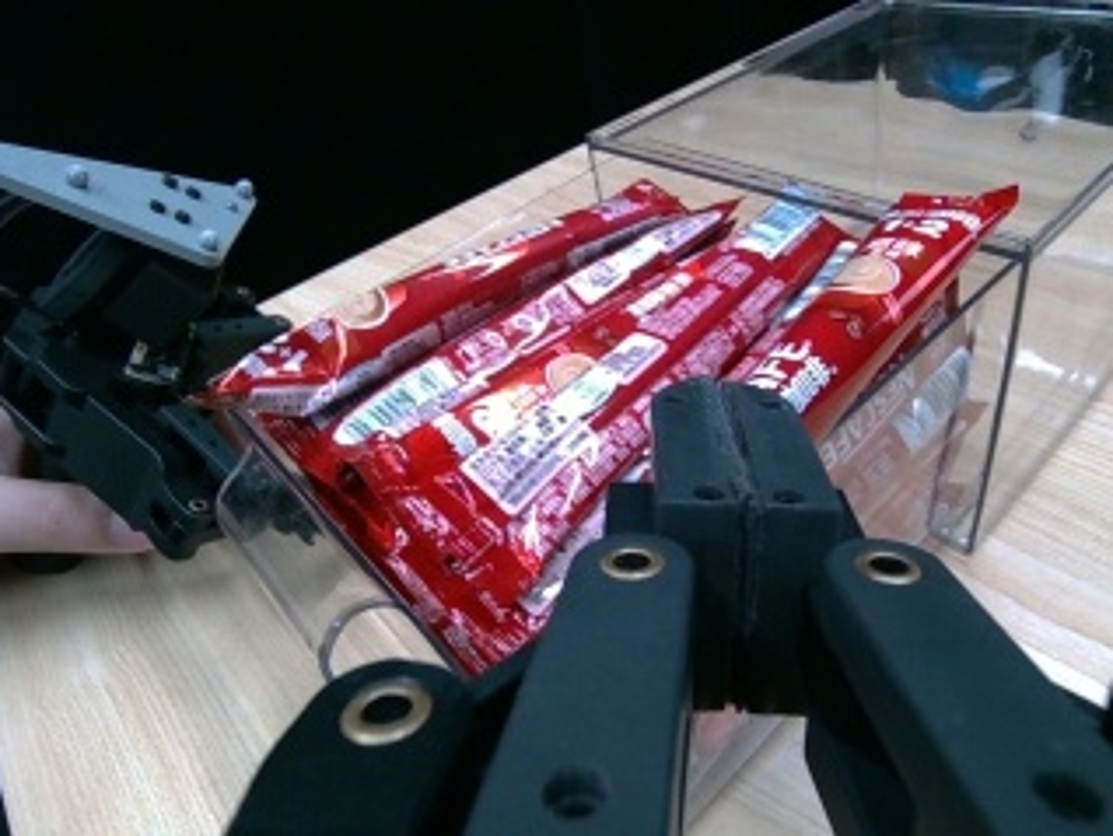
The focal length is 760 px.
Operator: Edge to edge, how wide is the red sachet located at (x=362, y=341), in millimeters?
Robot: 18 millimeters.
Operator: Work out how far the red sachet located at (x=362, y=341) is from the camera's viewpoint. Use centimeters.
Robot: 19 centimeters.
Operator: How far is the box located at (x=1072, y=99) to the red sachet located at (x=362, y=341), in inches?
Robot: 12 inches.
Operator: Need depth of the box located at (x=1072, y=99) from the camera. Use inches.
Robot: 12 inches.
